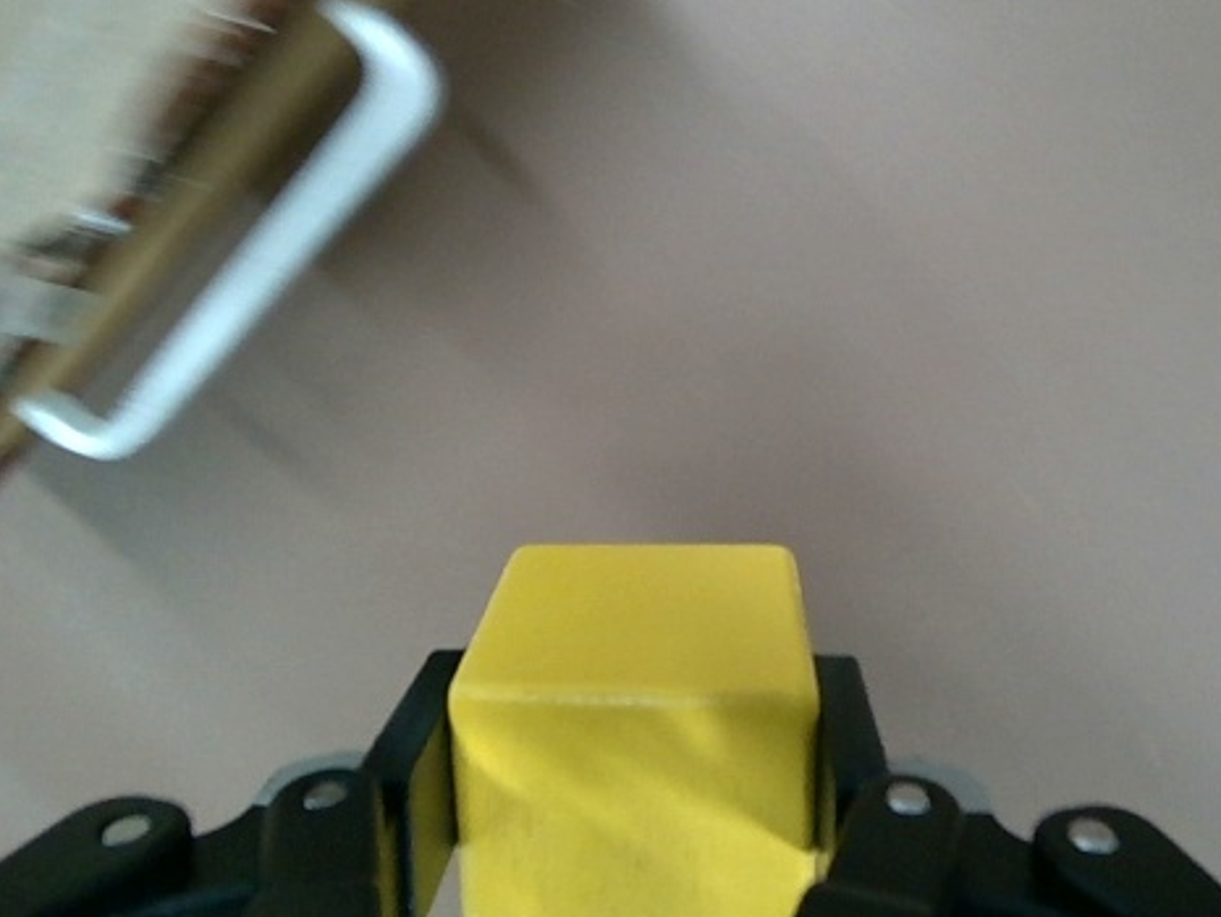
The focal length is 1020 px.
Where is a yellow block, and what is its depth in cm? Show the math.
Pixel: (632, 703)
Opposite edges: (454, 755), (813, 755)
Apparent size = 813 - 454 = 359 px
Actual size ≈ 4.8 cm
Depth = focal length · actual size / apparent size = 1020 · 4.8 / 359 = 13.6 cm
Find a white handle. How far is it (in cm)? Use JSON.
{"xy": [399, 100], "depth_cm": 27.7}
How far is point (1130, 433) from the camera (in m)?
0.416
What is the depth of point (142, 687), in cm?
48.4
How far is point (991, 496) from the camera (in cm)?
42.6
